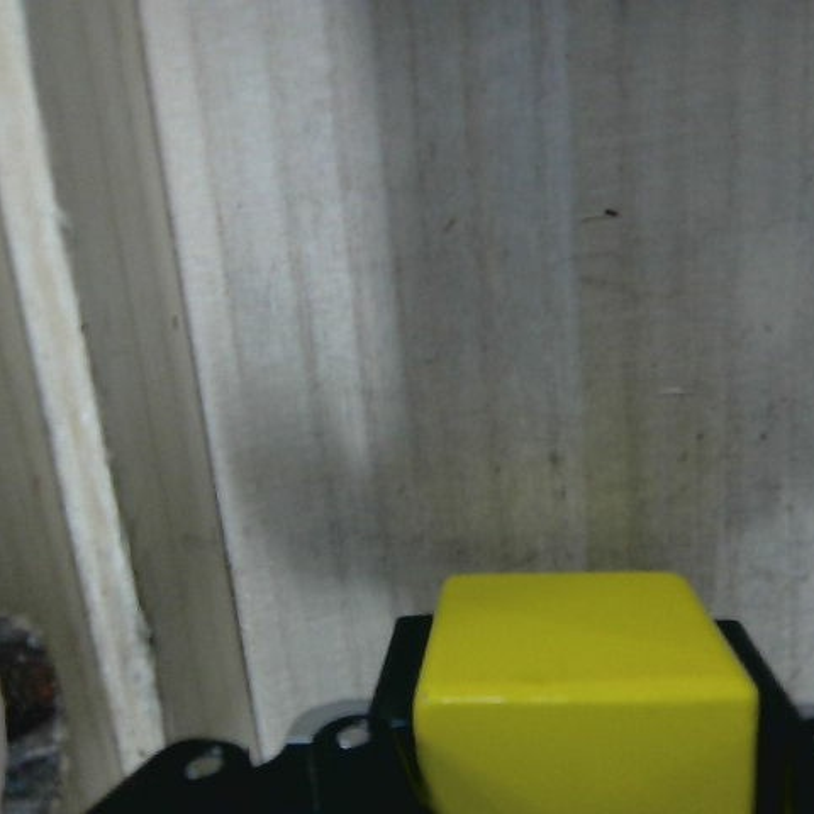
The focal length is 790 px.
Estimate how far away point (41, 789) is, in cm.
11.9
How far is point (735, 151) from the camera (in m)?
0.15
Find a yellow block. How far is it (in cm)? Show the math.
Pixel: (579, 694)
Opposite edges: (418, 693), (757, 693)
Size in pixels = 757 - 418 = 339 px
Actual size: about 5.0 cm
Distance from the camera = focal length * actual size / size in pixels = 790 * 5.0 / 339 = 11.7 cm
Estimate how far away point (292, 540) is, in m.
0.16
